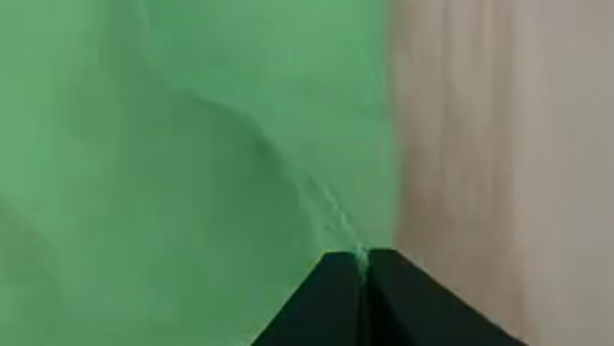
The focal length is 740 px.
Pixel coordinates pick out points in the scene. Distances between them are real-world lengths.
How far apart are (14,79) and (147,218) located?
63 millimetres

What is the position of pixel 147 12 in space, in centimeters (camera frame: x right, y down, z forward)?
(-5.0, -5.0, 23.0)

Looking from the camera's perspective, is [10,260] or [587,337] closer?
[587,337]

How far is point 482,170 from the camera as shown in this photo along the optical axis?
21.3cm

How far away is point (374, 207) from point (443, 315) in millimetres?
132

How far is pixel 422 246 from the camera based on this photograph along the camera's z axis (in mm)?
211

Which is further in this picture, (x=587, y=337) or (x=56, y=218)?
(x=56, y=218)

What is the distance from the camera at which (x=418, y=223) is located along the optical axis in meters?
0.213

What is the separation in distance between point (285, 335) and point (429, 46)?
0.523ft

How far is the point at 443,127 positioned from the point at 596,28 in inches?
2.10

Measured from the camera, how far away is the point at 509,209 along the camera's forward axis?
211 mm

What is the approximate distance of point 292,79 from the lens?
222 millimetres

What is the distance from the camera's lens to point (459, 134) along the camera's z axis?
21.6 cm

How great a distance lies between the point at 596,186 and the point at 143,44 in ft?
0.461

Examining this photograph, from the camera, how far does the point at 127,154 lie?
8.83 inches

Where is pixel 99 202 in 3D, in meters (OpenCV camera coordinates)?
(-0.063, 0.009, 0.223)

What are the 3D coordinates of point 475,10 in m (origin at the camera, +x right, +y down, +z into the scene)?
(0.050, -0.049, 0.222)

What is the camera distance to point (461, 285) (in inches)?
8.20

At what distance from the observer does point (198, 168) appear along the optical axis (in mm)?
222

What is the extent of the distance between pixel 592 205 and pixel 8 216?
17.2cm
